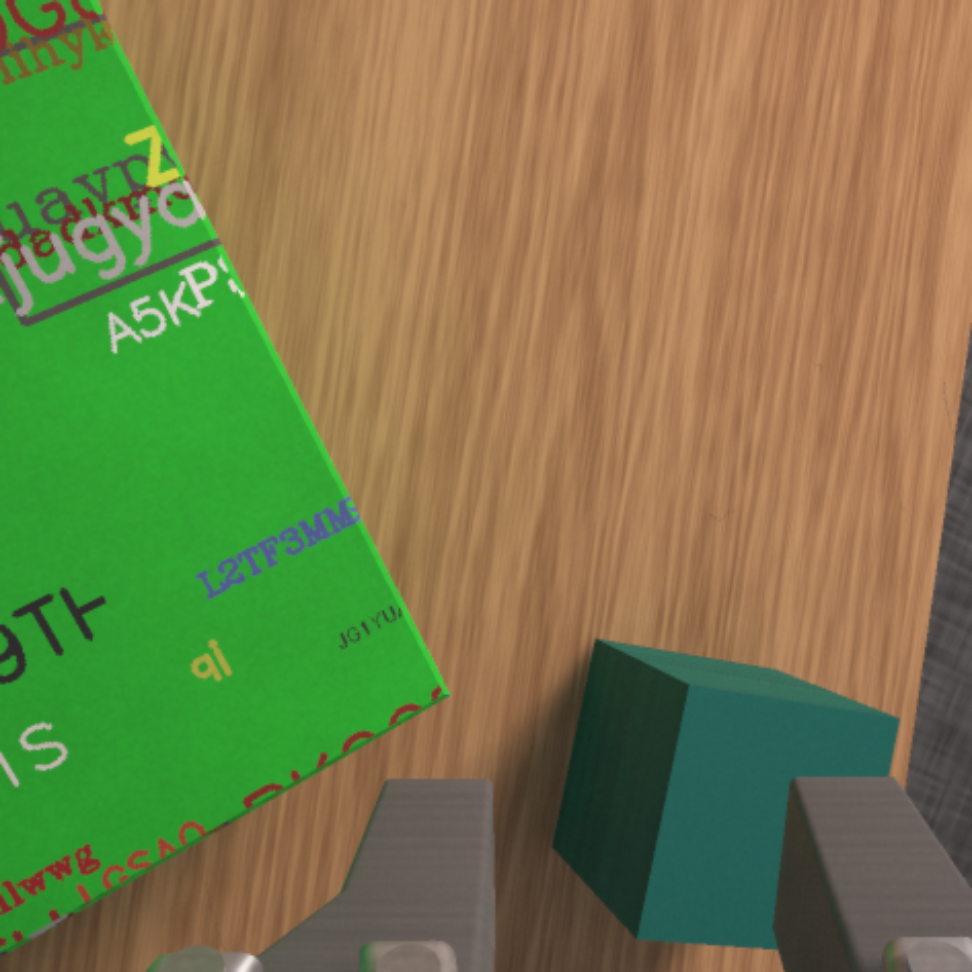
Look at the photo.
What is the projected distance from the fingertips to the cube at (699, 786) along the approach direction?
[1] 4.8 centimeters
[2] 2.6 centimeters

[1] 4.8 centimeters

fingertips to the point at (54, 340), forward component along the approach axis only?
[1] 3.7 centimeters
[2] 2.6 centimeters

[1] 3.7 centimeters

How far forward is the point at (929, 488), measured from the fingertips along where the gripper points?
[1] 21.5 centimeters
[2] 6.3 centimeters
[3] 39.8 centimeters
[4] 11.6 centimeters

[4] 11.6 centimeters

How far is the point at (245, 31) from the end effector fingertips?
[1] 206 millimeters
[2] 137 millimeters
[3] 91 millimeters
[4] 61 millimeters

[2] 137 millimeters

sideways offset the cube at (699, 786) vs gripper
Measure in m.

right 0.014 meters

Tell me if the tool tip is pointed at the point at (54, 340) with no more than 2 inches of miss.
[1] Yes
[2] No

[2] No

